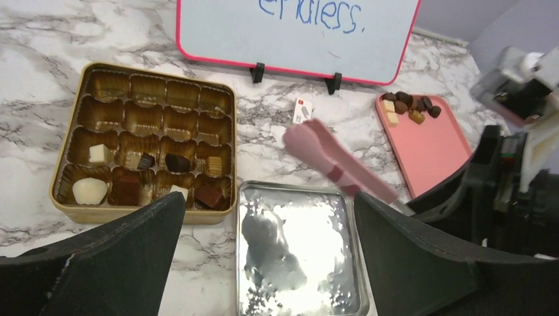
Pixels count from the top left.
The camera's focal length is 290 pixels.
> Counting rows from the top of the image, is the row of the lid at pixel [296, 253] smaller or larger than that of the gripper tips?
Larger.
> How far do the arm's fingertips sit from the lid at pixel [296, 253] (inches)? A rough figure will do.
10 inches.
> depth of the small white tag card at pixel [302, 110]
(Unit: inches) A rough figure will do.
19 inches.
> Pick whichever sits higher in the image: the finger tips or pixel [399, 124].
Pixel [399, 124].
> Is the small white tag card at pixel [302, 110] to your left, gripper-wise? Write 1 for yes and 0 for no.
0
